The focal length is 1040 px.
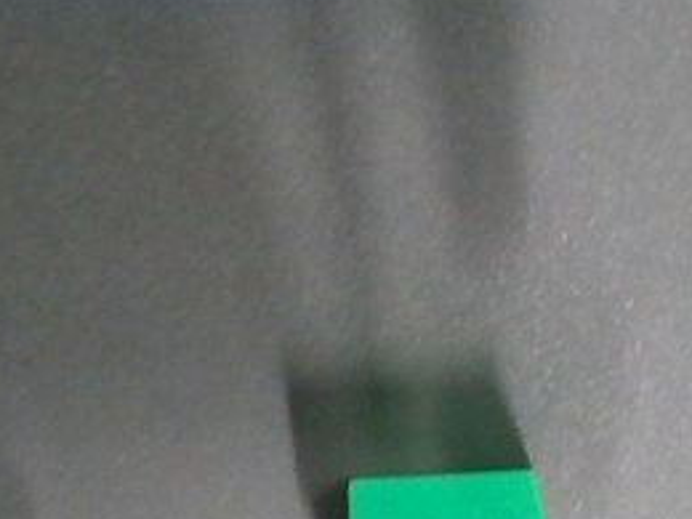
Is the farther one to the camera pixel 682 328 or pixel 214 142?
pixel 682 328

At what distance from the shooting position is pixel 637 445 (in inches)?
7.25

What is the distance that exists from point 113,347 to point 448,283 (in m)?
0.06

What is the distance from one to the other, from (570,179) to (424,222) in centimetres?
2.2

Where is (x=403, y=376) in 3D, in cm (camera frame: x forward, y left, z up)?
(17.4, -1.0, -2.0)

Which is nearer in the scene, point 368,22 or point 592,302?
point 368,22

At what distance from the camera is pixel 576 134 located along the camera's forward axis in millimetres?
149

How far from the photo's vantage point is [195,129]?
14.8 cm

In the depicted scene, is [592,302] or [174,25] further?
[592,302]

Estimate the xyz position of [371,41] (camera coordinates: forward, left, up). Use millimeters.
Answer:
(141, -4, 28)

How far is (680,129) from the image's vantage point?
5.85 inches

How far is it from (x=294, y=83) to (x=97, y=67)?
26 mm

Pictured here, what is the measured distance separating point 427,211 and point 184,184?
0.04 metres

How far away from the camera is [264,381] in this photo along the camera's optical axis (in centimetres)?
17.4

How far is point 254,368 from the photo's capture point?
0.564 feet

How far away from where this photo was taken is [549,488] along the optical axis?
190 mm

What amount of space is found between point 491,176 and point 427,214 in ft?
0.04

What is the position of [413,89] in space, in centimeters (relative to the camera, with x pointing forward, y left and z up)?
(14.5, -0.9, 2.3)

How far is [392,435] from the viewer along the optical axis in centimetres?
18.2

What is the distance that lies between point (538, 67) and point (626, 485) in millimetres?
87

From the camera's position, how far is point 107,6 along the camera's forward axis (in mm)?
138
